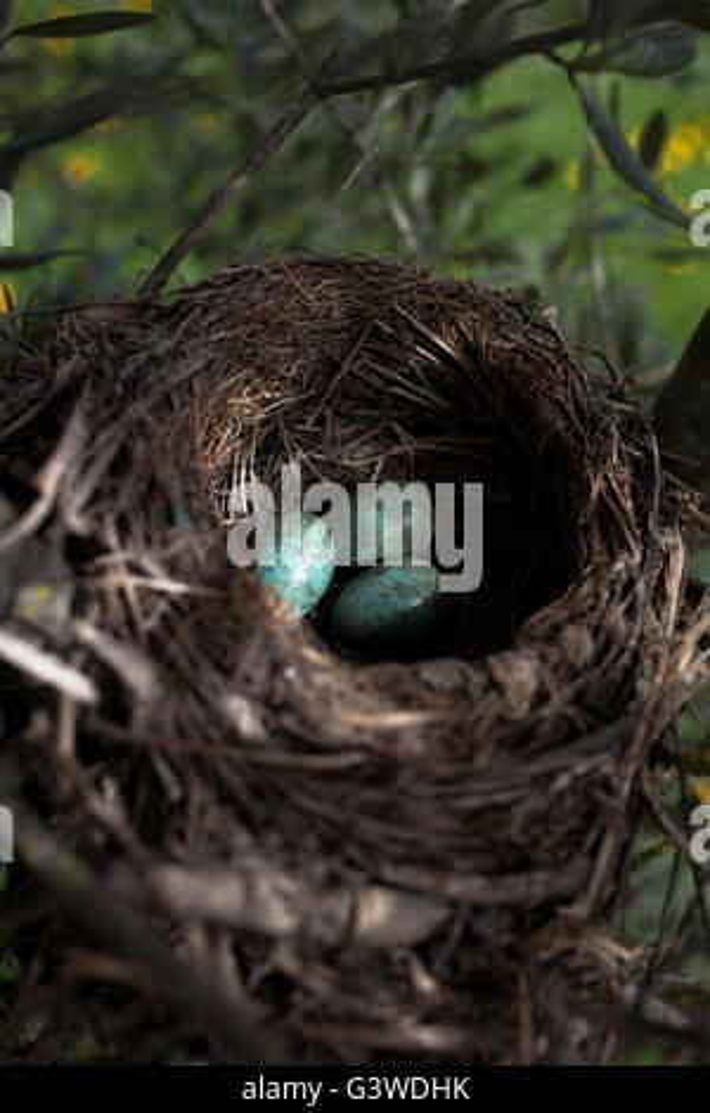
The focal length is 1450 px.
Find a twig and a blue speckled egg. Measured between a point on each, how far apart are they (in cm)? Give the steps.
Twig: at (233, 188), depth ~ 40.0 cm
Blue speckled egg: at (391, 612), depth ~ 41.0 cm
Gap in the image plane ~ 12.5 cm
Depth gap = 41.0 - 40.0 = 1.0 cm
Distance = sqrt(gap in the image plane**2 + depth gap**2) = sqrt(12.5**2 + 1.0**2) = 12.5 cm
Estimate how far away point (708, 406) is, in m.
0.388
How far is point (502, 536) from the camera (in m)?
0.435
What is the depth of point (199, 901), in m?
0.289
